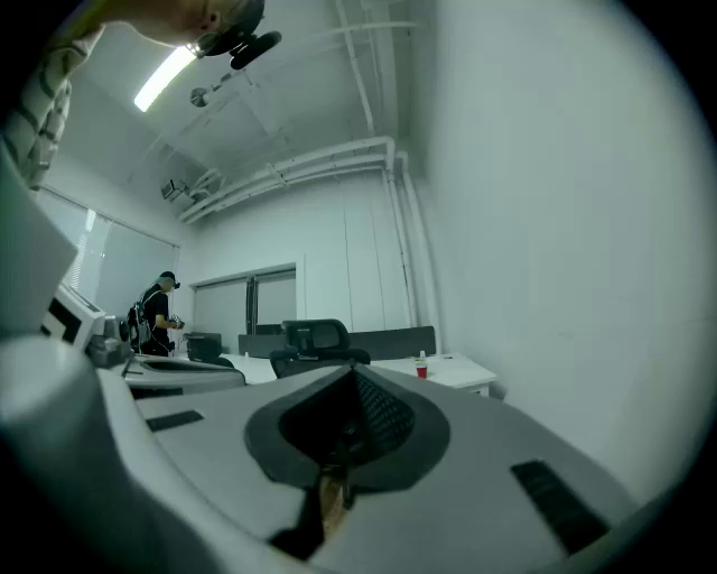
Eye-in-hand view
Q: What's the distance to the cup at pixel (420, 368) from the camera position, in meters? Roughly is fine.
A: 0.88 meters.
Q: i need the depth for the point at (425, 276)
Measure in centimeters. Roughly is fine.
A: 145 centimeters.
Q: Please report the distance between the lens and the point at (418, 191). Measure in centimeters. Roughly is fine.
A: 171 centimeters.
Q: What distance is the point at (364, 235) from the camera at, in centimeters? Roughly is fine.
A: 170 centimeters.
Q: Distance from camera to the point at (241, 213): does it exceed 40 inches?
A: Yes.
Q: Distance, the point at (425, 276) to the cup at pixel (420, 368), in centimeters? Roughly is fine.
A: 83 centimeters.
